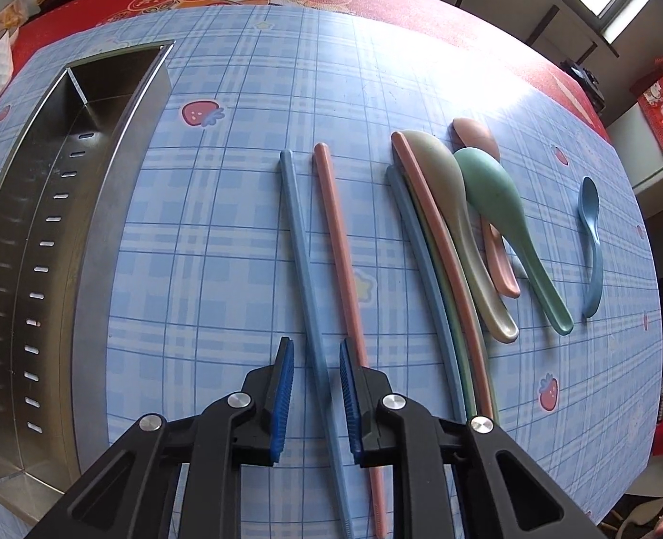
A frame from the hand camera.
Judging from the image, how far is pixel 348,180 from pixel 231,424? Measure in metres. 0.137
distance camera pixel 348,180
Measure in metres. 0.161
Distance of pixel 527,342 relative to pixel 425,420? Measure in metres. 0.138
